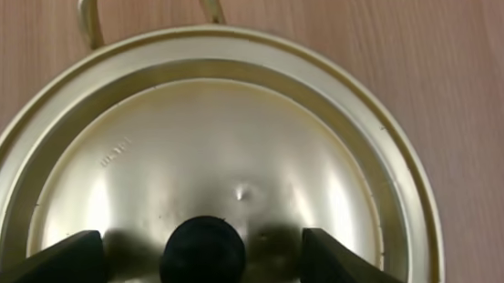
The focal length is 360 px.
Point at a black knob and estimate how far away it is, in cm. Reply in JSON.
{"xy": [204, 255], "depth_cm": 11.6}
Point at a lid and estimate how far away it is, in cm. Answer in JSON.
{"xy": [227, 123], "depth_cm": 13.6}
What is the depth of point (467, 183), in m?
0.210
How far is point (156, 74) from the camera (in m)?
0.137
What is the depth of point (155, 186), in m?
0.131
